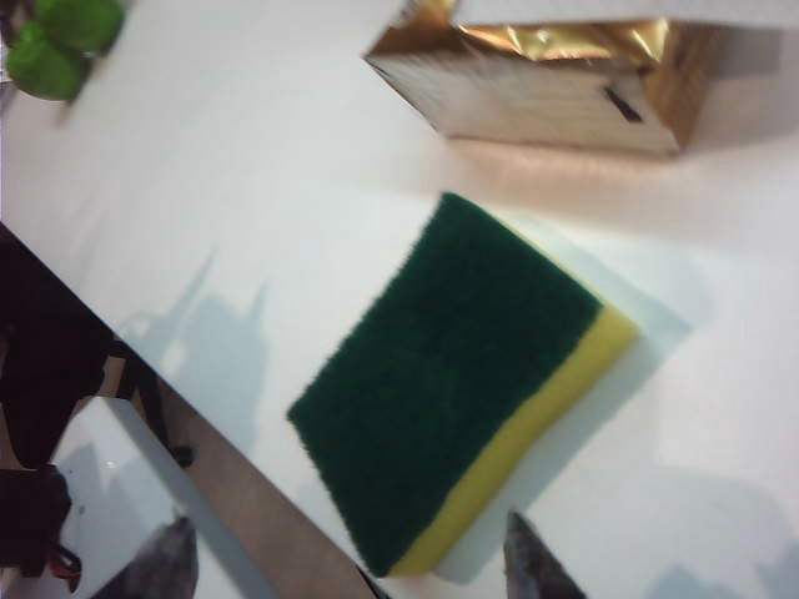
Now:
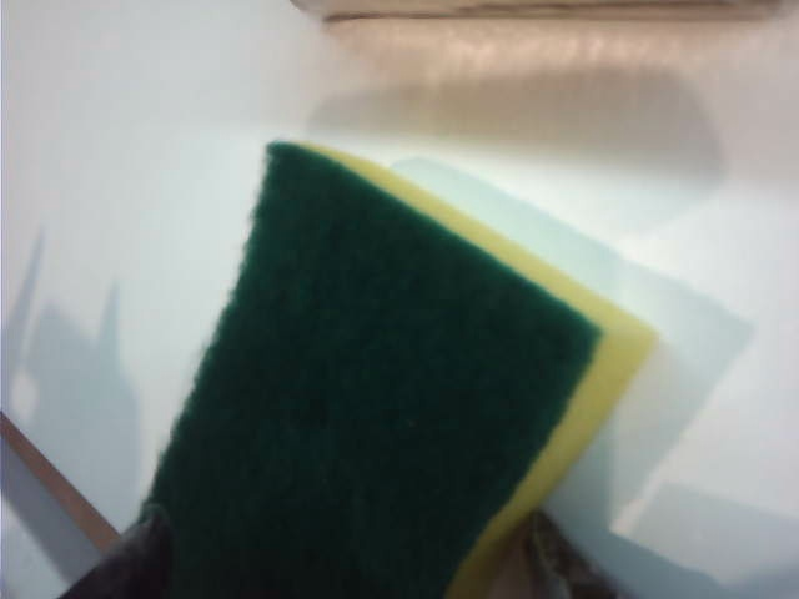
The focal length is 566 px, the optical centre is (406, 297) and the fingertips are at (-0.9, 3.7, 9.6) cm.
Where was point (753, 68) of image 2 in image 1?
[665, 185]
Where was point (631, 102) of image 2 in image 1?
[609, 195]
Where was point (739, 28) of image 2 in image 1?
[658, 166]
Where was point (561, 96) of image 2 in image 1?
[572, 189]
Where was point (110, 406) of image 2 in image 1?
[246, 360]
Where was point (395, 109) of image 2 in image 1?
[482, 189]
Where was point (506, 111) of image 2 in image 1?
[542, 195]
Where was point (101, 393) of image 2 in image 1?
[241, 352]
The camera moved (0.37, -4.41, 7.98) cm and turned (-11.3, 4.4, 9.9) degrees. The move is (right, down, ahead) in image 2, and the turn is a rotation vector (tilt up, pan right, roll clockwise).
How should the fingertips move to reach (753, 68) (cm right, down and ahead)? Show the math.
In image 1: (665, 185)
Lens distortion: small
With the camera's turn undone = (665, 185) rotated by (11.3, -4.4, -9.9) degrees = (596, 27)
Parallax in x = 596 - 753 = -157 px
Pixels from centre = 596 - 406 = 190 px
Depth = (focal length * move right - pixels from centre * move ahead) / parallax = (566 * 0.37 - 190 * 7.98) / (-157) = (209.42 - 1516.2) / (-157) = -1306.78 / (-157) = 8.3 cm
Right of the camera = (x - centre x) * depth / focal length = (753 - 406) * 8.3 / 566 = 5.1 cm
Down from the camera = (y - centre y) * depth / focal length = (68 - 297) * 8.3 / 566 = -3.4 cm
Offset = (right, down, depth) - fingertips = (5.1, -3.4, 8.3) - (-0.9, 3.7, 9.6) = (6.0, -7.1, -1.3) cm
Would the fingertips close on that exact spot? no
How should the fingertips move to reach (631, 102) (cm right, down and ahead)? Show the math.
In image 1: (609, 195)
Lens distortion: small
With the camera's turn undone = (609, 195) rotated by (11.3, -4.4, -9.9) degrees = (541, 46)
Parallax in x = 541 - 631 = -90 px
Pixels from centre = 541 - 406 = 135 px
Depth = (focal length * move right - pixels from centre * move ahead) / parallax = (566 * 0.37 - 135 * 7.98) / (-90) = (209.42 - 1077.3) / (-90) = -867.88 / (-90) = 9.6 cm
Right of the camera = (x - centre x) * depth / focal length = (631 - 406) * 9.6 / 566 = 3.8 cm
Down from the camera = (y - centre y) * depth / focal length = (102 - 297) * 9.6 / 566 = -3.3 cm
Offset = (right, down, depth) - fingertips = (3.8, -3.3, 9.6) - (-0.9, 3.7, 9.6) = (4.7, -7.0, 0.0) cm
Would the fingertips close on that exact spot? no
